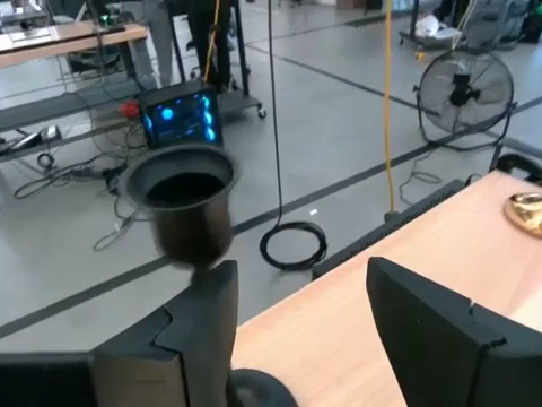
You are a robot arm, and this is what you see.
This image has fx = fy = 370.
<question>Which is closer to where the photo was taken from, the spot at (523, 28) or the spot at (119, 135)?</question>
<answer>the spot at (119, 135)</answer>
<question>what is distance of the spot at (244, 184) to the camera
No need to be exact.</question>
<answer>2.2 m</answer>
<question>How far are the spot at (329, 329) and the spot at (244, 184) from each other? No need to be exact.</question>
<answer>2.0 m</answer>
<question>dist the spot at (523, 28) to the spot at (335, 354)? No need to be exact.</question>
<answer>5.3 m</answer>
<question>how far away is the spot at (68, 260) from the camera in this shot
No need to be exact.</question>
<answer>1.8 m</answer>
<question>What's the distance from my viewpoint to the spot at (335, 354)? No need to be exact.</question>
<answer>0.2 m</answer>
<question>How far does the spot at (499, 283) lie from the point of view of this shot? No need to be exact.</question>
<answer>0.3 m</answer>
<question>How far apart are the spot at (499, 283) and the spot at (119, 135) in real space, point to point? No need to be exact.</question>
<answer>2.9 m</answer>
